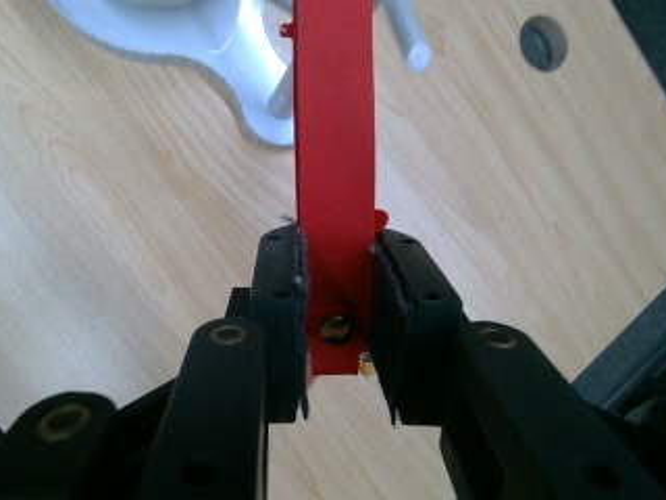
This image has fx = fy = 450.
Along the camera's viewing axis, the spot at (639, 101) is 43.6 cm out.
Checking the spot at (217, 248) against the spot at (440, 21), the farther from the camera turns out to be the spot at (440, 21).
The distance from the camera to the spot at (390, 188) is 36.2 cm.
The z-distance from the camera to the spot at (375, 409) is 35.6 cm.
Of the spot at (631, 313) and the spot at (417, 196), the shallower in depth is the spot at (417, 196).
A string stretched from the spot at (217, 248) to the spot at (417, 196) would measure 16.4 cm.
